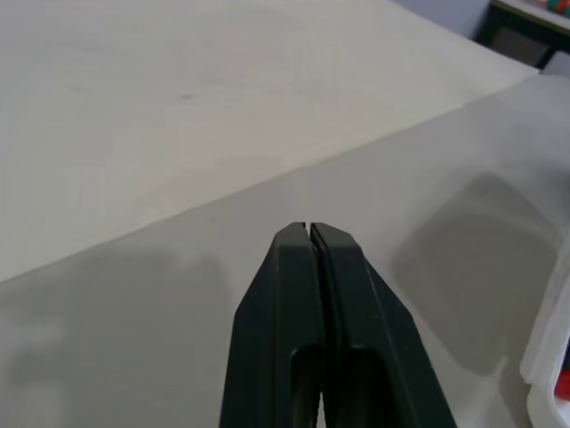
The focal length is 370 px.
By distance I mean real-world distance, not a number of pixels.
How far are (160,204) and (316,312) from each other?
21.8 cm

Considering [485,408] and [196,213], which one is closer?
[485,408]

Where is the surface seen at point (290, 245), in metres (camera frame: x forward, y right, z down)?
(0.078, 0.001, 0.007)

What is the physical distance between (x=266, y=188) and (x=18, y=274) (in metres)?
0.170

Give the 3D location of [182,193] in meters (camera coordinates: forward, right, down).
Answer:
(0.271, -0.076, -0.016)

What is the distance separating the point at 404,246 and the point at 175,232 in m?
0.161

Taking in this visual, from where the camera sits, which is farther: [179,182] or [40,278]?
[179,182]

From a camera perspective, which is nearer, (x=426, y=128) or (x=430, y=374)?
(x=430, y=374)

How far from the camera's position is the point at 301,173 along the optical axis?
31.1 centimetres

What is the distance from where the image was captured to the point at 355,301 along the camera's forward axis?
65 millimetres

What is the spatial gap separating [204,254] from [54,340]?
0.299ft

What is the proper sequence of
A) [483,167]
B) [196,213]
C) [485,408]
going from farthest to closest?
[483,167]
[196,213]
[485,408]

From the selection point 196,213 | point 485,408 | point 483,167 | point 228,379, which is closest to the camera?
point 228,379

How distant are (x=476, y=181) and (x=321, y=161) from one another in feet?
0.499

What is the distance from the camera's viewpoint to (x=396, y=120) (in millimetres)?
410

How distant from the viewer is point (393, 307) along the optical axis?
66mm

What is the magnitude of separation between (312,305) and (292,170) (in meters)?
0.253

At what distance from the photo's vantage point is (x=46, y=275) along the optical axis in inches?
8.00

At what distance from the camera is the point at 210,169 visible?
11.60 inches

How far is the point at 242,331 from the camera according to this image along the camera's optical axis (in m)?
0.063

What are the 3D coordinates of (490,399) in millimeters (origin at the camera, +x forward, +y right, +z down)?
(194, 110, 100)

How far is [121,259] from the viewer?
0.220m

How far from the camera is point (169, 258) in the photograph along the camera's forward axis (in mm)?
227
